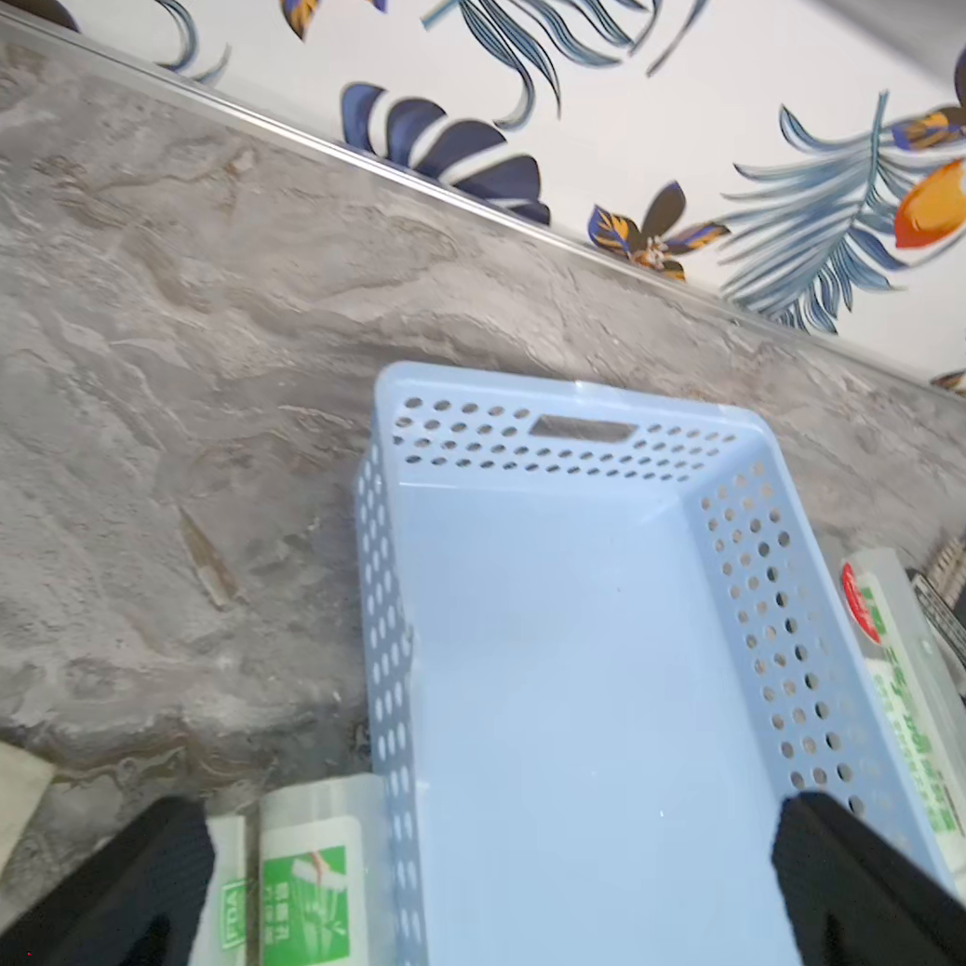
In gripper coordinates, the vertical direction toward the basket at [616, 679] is down.
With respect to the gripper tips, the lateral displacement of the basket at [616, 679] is 7 cm to the right.
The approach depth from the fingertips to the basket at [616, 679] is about 21 cm.
